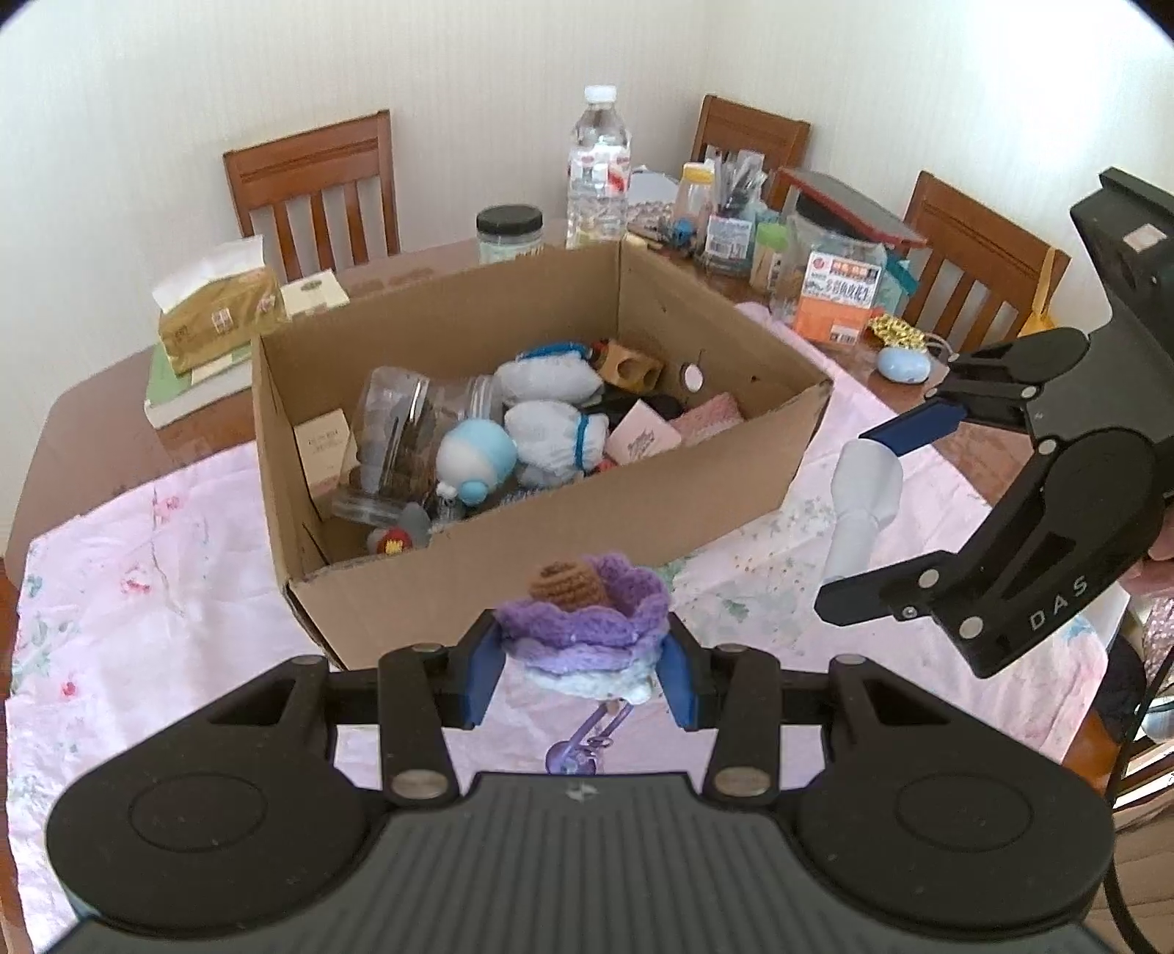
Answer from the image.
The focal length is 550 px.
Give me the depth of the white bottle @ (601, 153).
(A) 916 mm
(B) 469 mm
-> (B) 469 mm
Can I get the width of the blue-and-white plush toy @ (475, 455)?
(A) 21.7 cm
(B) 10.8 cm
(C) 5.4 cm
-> (C) 5.4 cm
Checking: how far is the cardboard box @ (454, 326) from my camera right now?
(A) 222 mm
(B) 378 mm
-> (B) 378 mm
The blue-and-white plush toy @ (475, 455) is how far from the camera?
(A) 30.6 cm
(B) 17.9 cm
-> (A) 30.6 cm
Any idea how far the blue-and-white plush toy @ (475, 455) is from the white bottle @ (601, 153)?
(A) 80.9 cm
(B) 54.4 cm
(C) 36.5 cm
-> (C) 36.5 cm
